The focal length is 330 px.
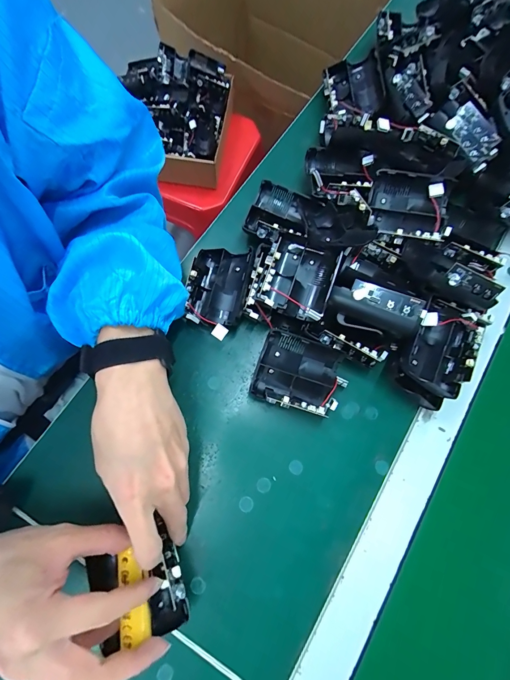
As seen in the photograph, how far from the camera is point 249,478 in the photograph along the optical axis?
12.16 inches

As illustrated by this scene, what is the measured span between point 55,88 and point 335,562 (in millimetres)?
419

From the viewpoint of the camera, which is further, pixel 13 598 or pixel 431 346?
pixel 431 346

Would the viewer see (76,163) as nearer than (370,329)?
Yes

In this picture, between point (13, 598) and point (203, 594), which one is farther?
point (203, 594)

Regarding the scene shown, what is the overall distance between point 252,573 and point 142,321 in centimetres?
23.8

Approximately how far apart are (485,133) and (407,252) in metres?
0.163

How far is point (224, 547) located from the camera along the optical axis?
0.292 metres

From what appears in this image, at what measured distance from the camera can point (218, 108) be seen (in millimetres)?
690

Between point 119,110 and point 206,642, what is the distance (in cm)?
43.9

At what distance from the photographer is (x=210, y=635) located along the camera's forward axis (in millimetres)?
275

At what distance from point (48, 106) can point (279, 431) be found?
12.07 inches

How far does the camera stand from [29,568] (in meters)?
0.204

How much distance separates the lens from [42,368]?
0.303 meters

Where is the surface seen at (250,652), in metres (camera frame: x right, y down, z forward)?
(-0.004, 0.261, 0.273)

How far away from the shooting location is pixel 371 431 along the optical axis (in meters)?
0.326

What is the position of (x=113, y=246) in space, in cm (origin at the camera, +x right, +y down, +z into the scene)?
(-10.7, -7.0, 24.6)

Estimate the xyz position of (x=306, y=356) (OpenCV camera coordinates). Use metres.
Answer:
(0.051, 0.017, 0.323)

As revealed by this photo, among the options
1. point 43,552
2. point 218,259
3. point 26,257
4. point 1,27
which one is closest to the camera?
point 1,27

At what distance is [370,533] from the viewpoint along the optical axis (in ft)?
0.982

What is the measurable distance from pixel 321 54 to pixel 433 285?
971mm

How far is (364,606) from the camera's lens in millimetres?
283

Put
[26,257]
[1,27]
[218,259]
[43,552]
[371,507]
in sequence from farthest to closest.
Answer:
1. [218,259]
2. [371,507]
3. [26,257]
4. [43,552]
5. [1,27]
